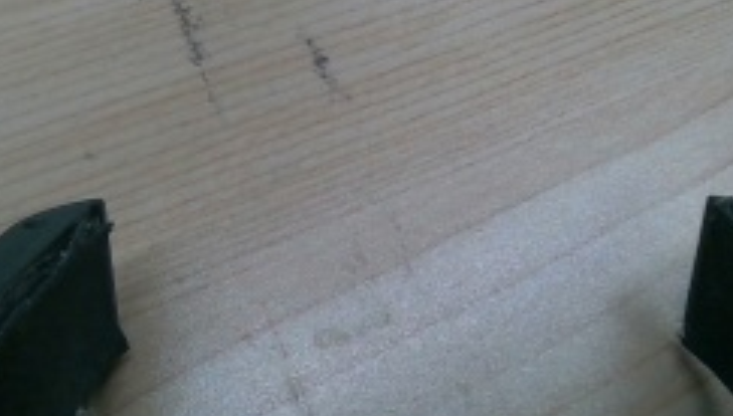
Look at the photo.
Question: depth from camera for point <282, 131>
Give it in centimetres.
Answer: approx. 11.7 cm

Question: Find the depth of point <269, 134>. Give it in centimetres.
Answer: approx. 11.6 cm

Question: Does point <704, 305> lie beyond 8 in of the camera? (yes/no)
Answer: no

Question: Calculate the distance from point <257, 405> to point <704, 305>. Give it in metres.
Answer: approx. 0.063 m

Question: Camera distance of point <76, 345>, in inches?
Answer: approx. 3.0 in

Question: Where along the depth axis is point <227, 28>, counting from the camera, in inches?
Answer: approx. 4.9 in

